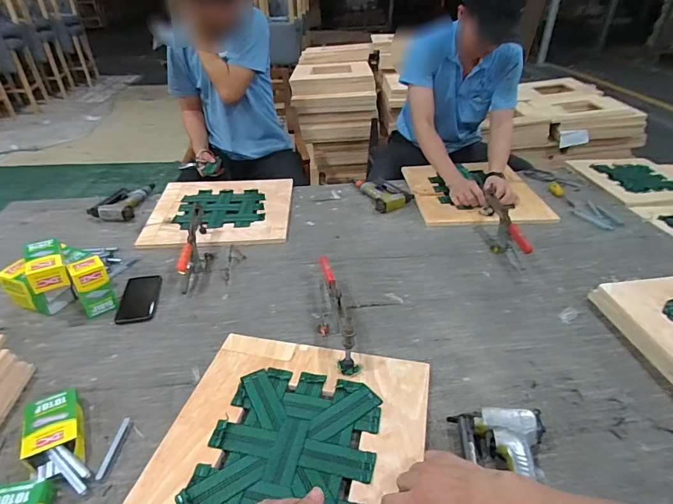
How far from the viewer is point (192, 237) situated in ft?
3.412

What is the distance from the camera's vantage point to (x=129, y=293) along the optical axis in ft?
3.116

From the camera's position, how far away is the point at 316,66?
7.726ft

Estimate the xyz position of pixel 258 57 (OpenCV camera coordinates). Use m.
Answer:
(-0.276, -0.692, 1.447)

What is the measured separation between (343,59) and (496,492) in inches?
93.44

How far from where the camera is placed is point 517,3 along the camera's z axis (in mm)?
1168

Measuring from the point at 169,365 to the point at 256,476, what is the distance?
31.0cm

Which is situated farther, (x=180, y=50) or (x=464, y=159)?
(x=464, y=159)

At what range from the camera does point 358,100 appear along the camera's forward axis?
2126 mm

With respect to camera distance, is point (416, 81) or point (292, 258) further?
point (416, 81)

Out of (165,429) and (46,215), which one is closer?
(165,429)

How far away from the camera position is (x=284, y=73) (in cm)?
191.7

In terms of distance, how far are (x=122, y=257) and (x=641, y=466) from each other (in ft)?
3.840

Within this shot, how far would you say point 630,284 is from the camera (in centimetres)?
87.5

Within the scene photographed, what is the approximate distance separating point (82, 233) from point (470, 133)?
1460mm

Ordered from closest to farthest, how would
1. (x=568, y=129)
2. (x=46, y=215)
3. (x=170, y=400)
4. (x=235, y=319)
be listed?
1. (x=170, y=400)
2. (x=235, y=319)
3. (x=46, y=215)
4. (x=568, y=129)

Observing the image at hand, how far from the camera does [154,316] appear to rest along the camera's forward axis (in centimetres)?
90.8

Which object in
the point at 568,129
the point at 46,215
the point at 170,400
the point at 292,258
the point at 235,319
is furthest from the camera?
the point at 568,129

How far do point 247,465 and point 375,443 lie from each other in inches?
7.79

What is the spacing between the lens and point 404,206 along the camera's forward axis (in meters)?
1.346

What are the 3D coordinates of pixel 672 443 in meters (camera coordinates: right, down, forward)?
(0.538, 0.306, 0.651)

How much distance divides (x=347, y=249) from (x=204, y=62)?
2.882 ft

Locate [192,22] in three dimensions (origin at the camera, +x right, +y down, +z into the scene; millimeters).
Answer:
(-504, -805, 1423)
